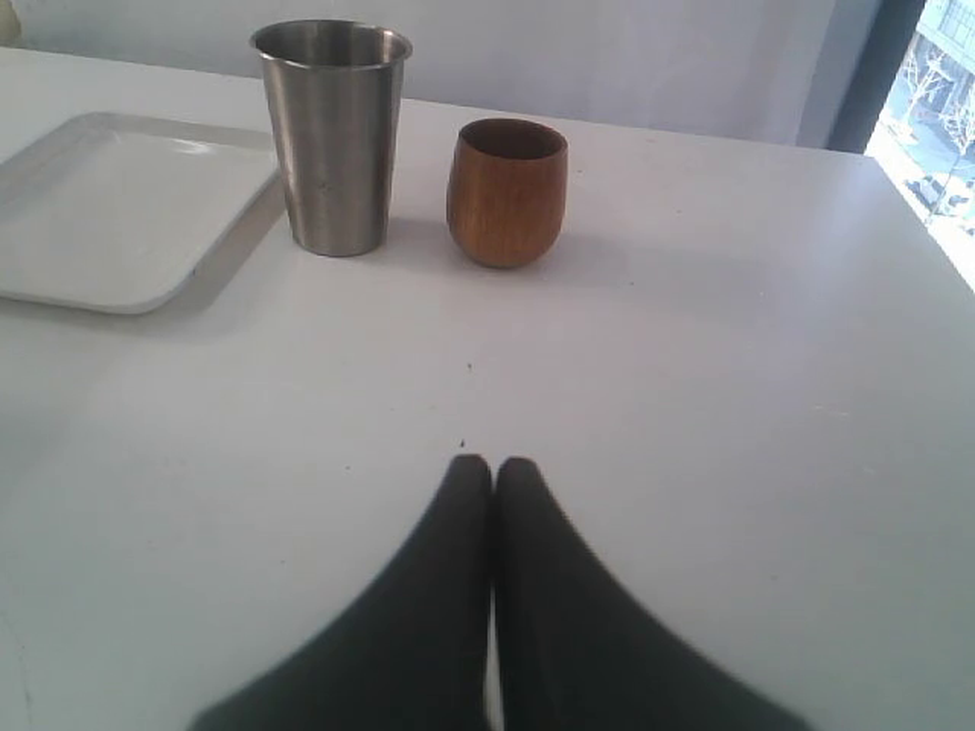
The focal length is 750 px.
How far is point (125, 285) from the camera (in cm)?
44.2
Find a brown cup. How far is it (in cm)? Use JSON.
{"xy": [509, 175], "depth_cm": 44.2}
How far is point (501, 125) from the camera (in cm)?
49.6
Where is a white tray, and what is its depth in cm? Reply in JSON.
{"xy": [116, 201], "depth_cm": 52.3}
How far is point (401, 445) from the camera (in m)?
0.354
